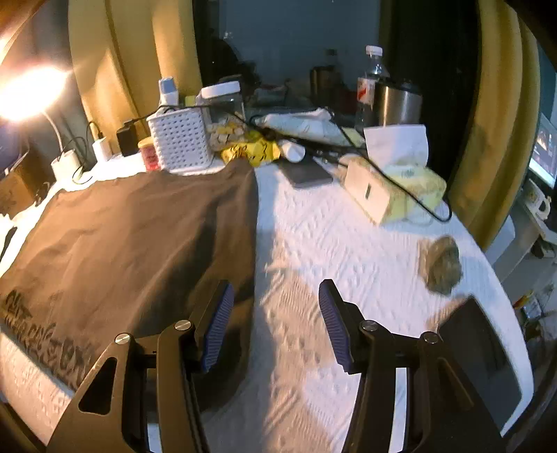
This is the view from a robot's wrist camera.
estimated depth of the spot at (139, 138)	38.3 cm
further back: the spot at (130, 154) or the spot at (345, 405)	The spot at (130, 154)
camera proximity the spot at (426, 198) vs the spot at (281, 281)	The spot at (281, 281)
